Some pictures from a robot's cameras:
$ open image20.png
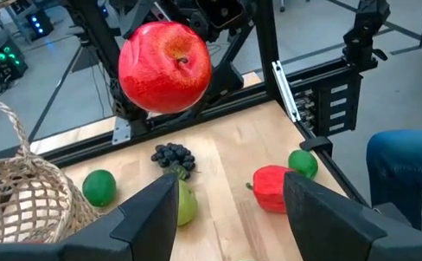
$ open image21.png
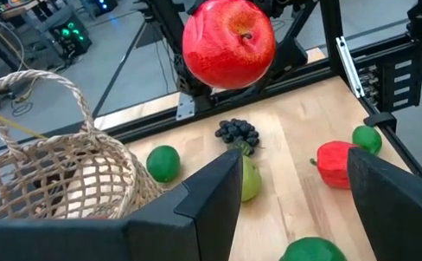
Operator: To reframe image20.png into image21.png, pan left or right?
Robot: Left
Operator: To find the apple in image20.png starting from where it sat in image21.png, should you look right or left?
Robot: Left
